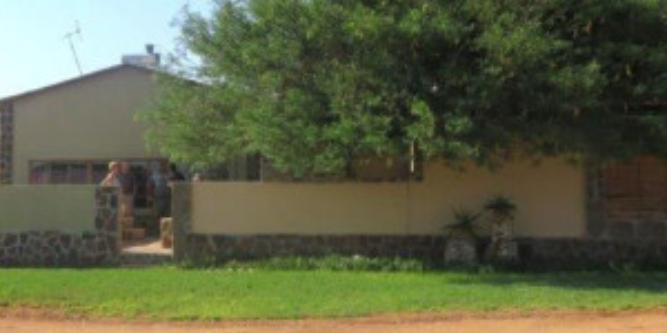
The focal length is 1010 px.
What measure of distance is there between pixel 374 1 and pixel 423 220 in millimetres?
4213

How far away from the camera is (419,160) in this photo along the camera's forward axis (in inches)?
688

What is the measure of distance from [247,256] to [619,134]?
256 inches

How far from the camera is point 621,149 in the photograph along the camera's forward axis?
16.4m

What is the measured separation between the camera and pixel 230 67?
1733 centimetres

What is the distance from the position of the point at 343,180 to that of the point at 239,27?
3.31 m

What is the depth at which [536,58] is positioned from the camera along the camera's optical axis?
1488 cm

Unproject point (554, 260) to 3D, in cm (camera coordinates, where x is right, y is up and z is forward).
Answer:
(378, -161, 1801)

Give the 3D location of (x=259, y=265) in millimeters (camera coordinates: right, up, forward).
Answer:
(-1292, -1703, 17466)

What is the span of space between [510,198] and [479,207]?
56cm

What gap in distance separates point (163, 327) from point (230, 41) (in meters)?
6.14

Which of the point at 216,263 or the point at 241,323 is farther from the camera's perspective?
the point at 216,263

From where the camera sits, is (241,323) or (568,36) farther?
(568,36)

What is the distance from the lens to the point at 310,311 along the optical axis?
44.3 feet

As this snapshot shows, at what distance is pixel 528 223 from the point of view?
59.5ft

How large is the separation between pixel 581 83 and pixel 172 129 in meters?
7.63

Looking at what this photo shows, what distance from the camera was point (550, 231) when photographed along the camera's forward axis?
59.5ft

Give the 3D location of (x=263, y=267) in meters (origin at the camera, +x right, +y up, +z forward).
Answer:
(-1.21, -1.73, 17.34)

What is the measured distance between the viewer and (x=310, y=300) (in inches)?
556

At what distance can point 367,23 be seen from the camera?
15.1m
